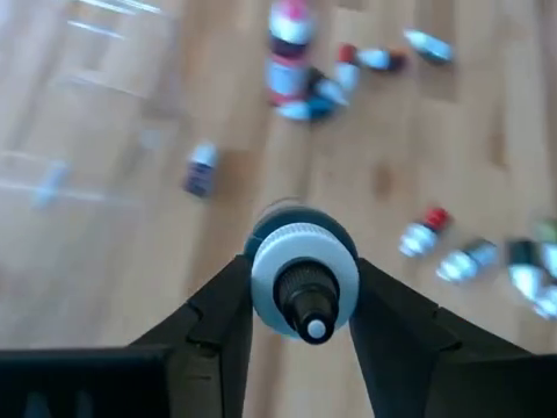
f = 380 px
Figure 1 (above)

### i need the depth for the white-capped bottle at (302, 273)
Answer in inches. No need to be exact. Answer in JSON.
{"answer_in": 3}

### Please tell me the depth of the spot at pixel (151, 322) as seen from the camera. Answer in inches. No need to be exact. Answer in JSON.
{"answer_in": 11}

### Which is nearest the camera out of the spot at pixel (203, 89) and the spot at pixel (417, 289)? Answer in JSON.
{"answer": "spot at pixel (417, 289)"}

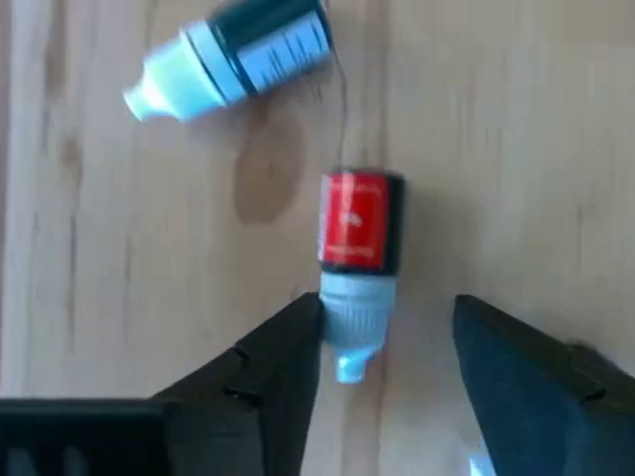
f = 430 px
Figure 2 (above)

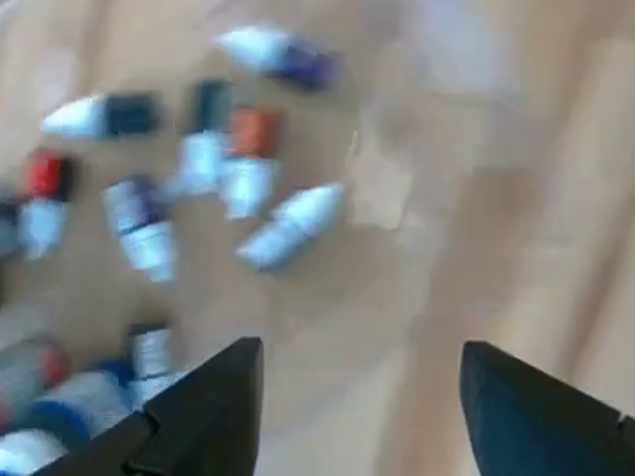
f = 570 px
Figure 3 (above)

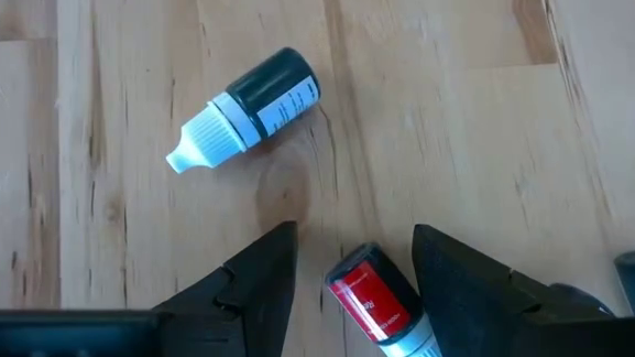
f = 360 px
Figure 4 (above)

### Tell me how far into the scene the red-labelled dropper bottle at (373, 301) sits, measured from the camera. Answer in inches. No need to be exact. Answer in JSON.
{"answer_in": 4}

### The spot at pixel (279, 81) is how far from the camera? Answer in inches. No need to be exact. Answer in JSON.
{"answer_in": 4}

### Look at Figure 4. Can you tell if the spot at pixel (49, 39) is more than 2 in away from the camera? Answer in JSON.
{"answer": true}

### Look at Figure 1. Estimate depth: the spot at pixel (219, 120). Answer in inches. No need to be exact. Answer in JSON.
{"answer_in": 14}

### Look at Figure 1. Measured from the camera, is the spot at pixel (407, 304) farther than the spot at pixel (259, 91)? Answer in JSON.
{"answer": false}

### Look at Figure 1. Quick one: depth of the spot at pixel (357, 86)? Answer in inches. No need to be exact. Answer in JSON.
{"answer_in": 15}

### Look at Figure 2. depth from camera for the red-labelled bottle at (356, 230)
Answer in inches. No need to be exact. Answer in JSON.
{"answer_in": 3}

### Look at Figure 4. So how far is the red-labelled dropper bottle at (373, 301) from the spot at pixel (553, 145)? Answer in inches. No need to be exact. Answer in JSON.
{"answer_in": 4}

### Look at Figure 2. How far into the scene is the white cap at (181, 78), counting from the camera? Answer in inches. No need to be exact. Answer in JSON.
{"answer_in": 4}

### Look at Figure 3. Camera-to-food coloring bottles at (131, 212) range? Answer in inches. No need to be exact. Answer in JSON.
{"answer_in": 10}

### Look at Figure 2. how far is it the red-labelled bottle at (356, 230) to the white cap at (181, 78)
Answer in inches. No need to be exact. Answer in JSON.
{"answer_in": 2}

